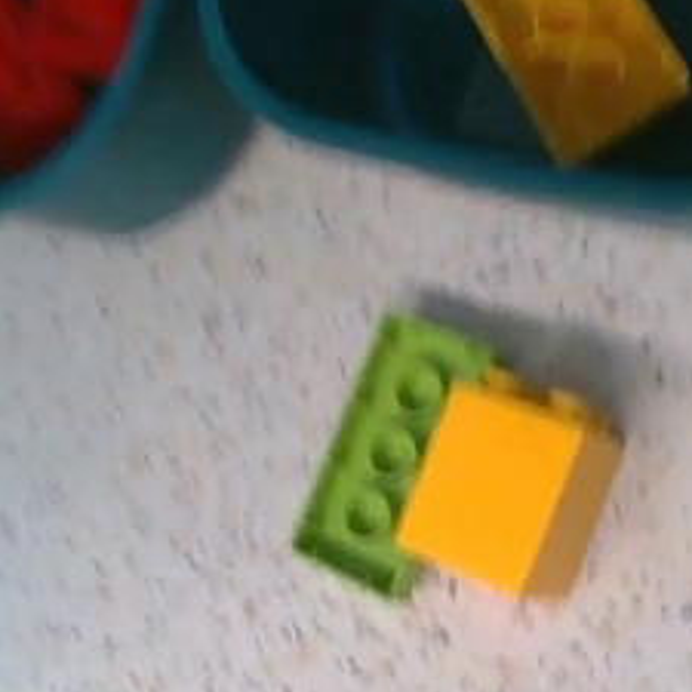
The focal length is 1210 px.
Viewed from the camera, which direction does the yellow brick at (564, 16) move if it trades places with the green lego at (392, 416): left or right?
left
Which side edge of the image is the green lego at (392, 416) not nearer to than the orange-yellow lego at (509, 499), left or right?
right
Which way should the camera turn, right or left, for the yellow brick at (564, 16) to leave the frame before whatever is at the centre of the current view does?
left
